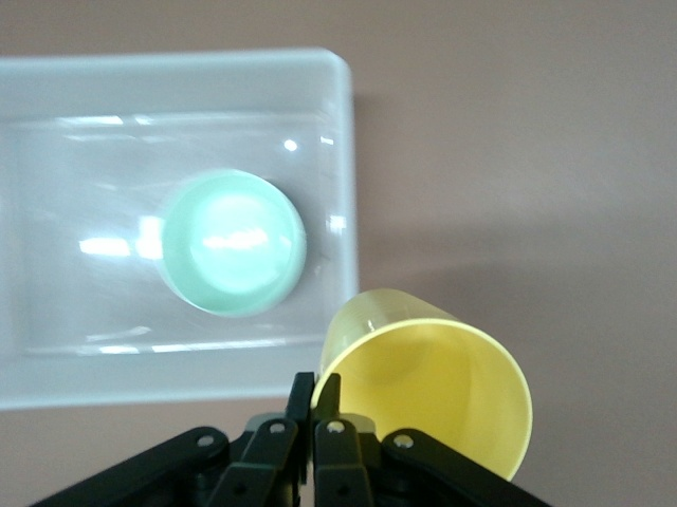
- The spot at pixel (53, 377) or the spot at pixel (488, 160): which one is nearer the camera?
- the spot at pixel (53, 377)
- Does the spot at pixel (150, 150) lie beyond 17 cm of the camera? (yes/no)
- yes
- What's the camera depth reading for the spot at pixel (633, 163)? No need to be exact.
- 40 cm
